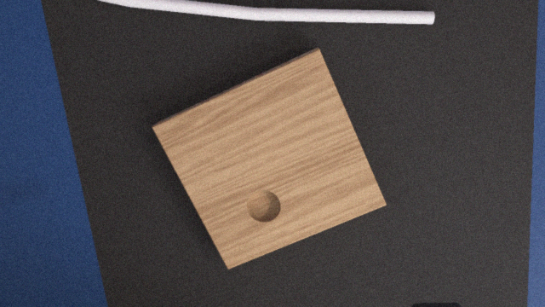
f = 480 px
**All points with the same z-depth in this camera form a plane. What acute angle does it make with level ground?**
Approx. 15°.

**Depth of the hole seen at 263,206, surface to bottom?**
Approx. 0.2 inches.

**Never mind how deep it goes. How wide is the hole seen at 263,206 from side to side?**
Approx. 0.6 inches.

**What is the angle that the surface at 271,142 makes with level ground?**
Approx. 0°.

